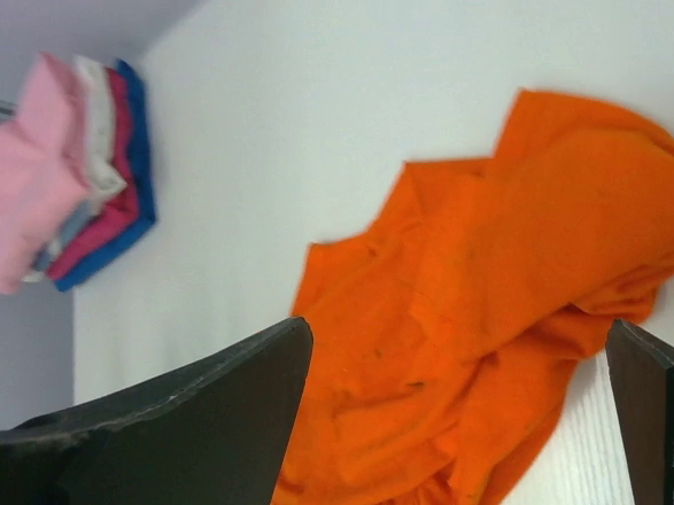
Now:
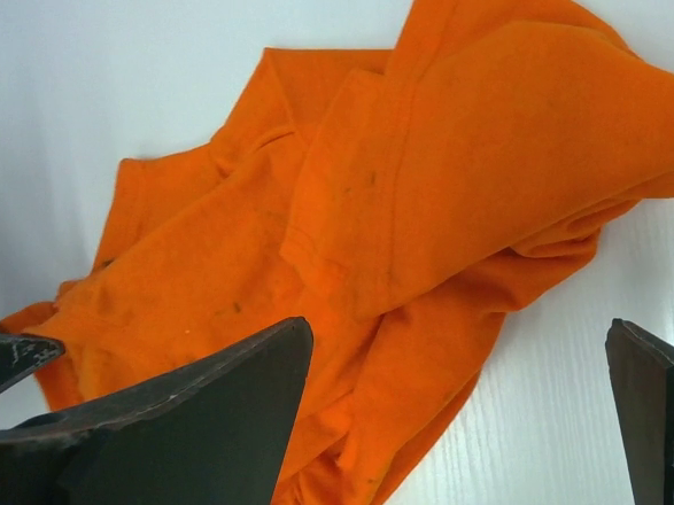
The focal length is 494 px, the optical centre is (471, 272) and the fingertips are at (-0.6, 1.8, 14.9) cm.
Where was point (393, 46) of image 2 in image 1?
[492, 155]
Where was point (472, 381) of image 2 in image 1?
[551, 417]
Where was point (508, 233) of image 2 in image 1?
[566, 294]
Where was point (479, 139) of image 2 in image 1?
[546, 223]
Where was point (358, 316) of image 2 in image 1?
[461, 360]
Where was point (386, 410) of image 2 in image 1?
[481, 437]
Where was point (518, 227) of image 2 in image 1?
[574, 289]
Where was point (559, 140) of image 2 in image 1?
[605, 221]
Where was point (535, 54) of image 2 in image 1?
[589, 155]
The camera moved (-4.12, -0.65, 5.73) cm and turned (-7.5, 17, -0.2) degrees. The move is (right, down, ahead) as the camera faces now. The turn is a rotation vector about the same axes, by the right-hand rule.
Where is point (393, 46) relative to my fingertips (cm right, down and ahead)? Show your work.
Match in image 1: (492, 155)
Lens distortion: small
Corrected for the turn = (492, 155) rotated by (7.5, -17, 0.2) degrees = (341, 78)
Shift in x = 341 - 393 = -52 px
Pixels from centre = 341 - 471 = -130 px
Depth = (focal length * move right - pixels from centre * move ahead) / shift = (494 * (-4.12) - (-130) * 5.73) / (-52) = (-2035.28 - (-744.9)) / (-52) = -1290.38 / (-52) = 24.8 cm
Right of the camera = (x - centre x) * depth / focal length = (393 - 471) * 24.8 / 494 = -3.9 cm
Down from the camera = (y - centre y) * depth / focal length = (46 - 272) * 24.8 / 494 = -11.3 cm
Offset = (right, down, depth) - fingertips = (-3.9, -11.3, 24.8) - (-0.6, 1.8, 14.9) = (-3.3, -13.1, 9.9) cm
If I closed now, would that point be between the fingertips? no
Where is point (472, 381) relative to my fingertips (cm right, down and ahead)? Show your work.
Match in image 1: (551, 417)
Lens distortion: small
Corrected for the turn = (551, 417) rotated by (7.5, -17, 0.2) degrees = (403, 348)
Shift in x = 403 - 472 = -69 px
Pixels from centre = 403 - 471 = -68 px
Depth = (focal length * move right - pixels from centre * move ahead) / shift = (494 * (-4.12) - (-68) * 5.73) / (-69) = (-2035.28 - (-389.64)) / (-69) = -1645.64 / (-69) = 23.8 cm
Right of the camera = (x - centre x) * depth / focal length = (472 - 471) * 23.8 / 494 = 0.0 cm
Down from the camera = (y - centre y) * depth / focal length = (381 - 272) * 23.8 / 494 = 5.3 cm
Offset = (right, down, depth) - fingertips = (0.0, 5.3, 23.8) - (-0.6, 1.8, 14.9) = (0.6, 3.5, 8.9) cm
If I closed now, would that point be between the fingertips? no
